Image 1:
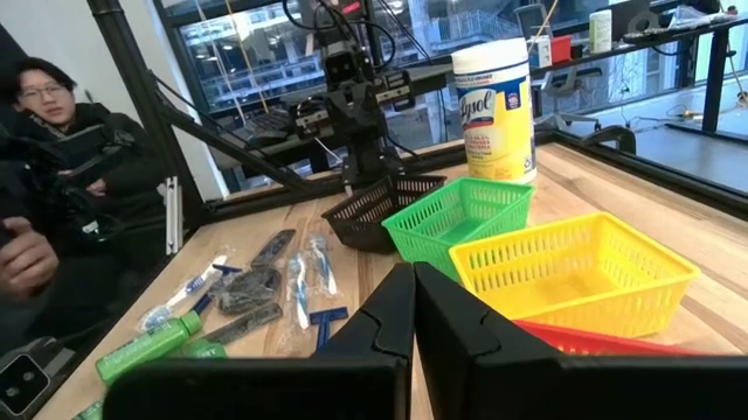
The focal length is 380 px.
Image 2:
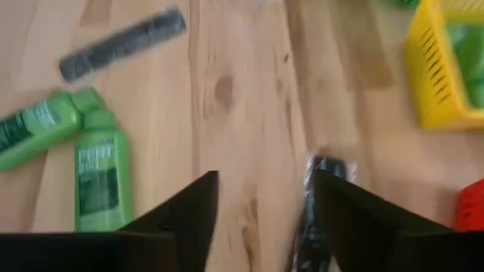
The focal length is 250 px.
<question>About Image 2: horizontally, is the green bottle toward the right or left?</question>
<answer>right</answer>
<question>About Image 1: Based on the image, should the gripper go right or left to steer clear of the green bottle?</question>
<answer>right</answer>
